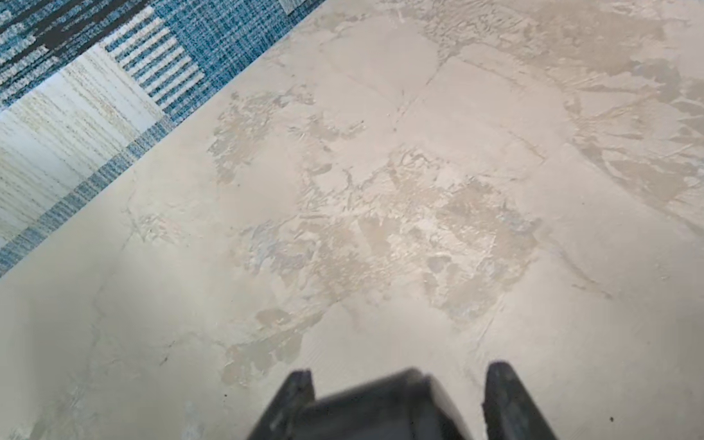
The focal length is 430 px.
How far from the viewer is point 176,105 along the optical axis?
589 millimetres

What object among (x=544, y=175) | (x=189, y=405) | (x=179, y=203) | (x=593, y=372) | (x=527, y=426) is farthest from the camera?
(x=179, y=203)

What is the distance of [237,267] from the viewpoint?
1.168 ft

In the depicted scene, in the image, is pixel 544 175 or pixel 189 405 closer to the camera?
pixel 544 175

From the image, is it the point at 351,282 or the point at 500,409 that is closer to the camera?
the point at 500,409

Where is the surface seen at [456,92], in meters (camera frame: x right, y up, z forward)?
(0.090, 0.103, 0.353)

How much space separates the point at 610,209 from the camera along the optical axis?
0.794 ft

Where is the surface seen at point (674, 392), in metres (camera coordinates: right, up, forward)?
(0.144, -0.071, 0.191)

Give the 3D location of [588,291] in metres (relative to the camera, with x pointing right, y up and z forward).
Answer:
(0.127, -0.035, 0.227)

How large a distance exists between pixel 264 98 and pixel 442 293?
31.3 cm

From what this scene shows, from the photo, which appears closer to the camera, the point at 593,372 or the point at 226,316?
the point at 593,372

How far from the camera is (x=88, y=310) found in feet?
1.341

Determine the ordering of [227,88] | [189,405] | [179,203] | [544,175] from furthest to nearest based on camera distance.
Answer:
[227,88] > [179,203] > [189,405] > [544,175]

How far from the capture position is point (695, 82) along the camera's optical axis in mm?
257

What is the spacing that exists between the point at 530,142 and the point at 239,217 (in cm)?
24.5

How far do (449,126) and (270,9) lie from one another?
1.263 ft

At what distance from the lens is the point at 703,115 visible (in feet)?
0.799

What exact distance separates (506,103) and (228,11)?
1.362 ft

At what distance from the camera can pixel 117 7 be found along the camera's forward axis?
1.637 feet

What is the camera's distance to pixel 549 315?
0.756ft

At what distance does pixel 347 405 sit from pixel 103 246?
17.35 inches

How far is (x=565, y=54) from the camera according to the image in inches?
12.59

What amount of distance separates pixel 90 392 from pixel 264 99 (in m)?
0.283
